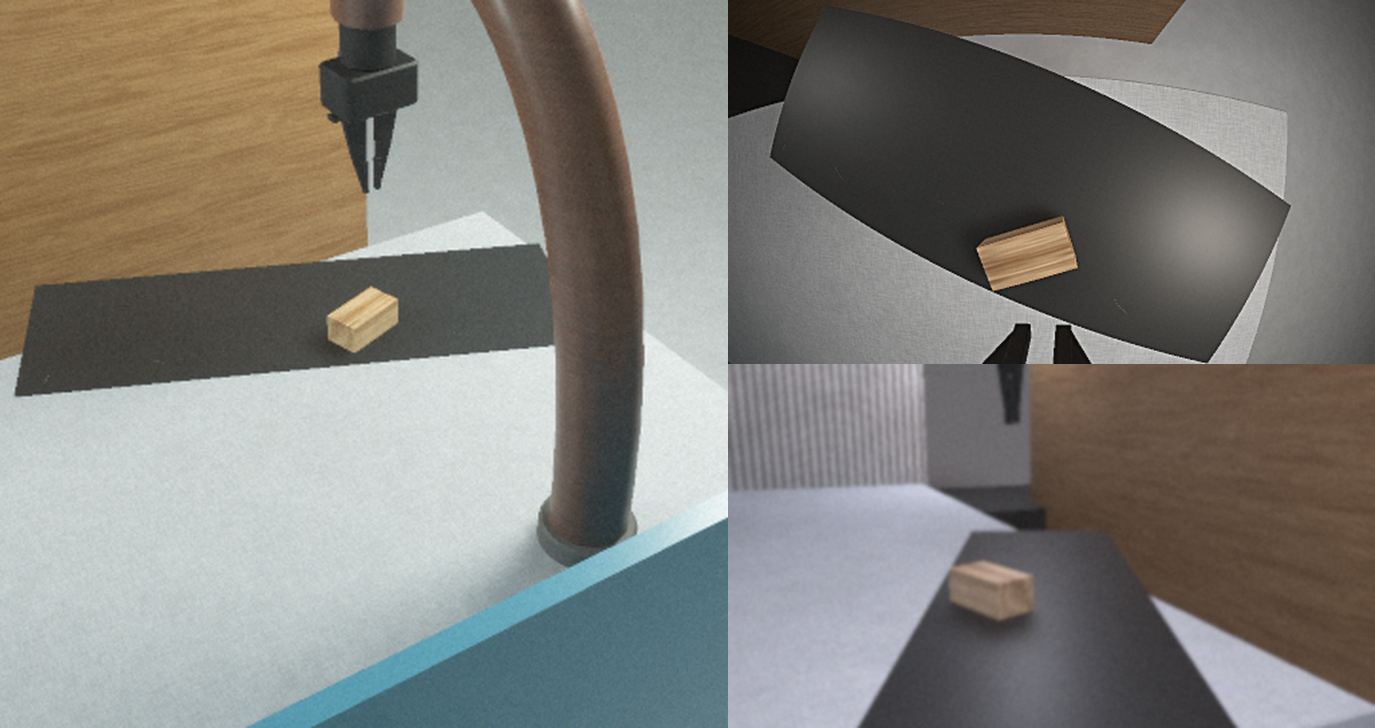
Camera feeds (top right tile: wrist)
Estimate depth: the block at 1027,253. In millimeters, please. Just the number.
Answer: 239
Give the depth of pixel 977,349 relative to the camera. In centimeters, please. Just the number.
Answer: 28.3
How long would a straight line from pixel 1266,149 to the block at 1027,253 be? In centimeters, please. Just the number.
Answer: 27.7
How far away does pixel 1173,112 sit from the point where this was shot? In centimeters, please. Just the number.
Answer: 26.4
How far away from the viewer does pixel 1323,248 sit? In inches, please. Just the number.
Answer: 34.1
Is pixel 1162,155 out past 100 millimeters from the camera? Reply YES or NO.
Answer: YES
